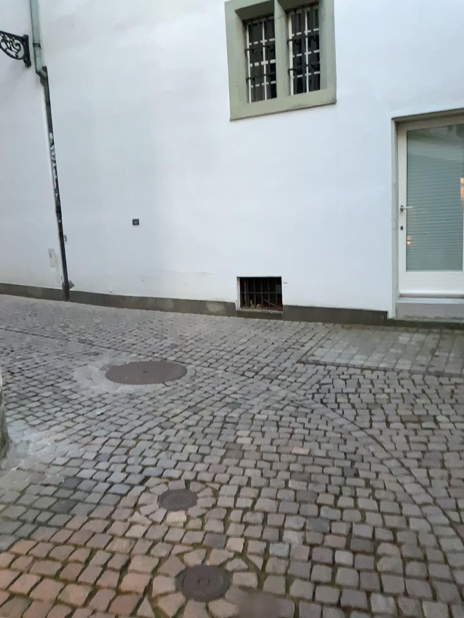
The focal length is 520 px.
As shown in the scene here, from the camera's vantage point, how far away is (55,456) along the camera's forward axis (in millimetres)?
2980

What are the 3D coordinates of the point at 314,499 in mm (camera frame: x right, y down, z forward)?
(407, 968, 2521)

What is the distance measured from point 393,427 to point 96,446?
188cm

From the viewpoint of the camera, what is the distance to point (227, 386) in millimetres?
4273

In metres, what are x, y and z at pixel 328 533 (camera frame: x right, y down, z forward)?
(0.43, 1.01, 2.25)

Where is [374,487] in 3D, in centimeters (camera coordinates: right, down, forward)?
(73, 95, 263)

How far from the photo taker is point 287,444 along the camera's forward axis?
315cm

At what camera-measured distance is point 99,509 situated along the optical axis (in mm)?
2453

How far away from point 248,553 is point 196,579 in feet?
0.86

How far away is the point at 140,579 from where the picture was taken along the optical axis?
1973 millimetres

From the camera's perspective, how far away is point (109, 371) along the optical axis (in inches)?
182

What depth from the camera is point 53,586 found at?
194cm

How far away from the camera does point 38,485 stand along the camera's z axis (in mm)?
2670

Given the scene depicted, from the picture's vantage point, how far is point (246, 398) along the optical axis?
13.0ft

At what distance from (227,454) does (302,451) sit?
444 mm

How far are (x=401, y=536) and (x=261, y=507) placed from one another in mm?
637
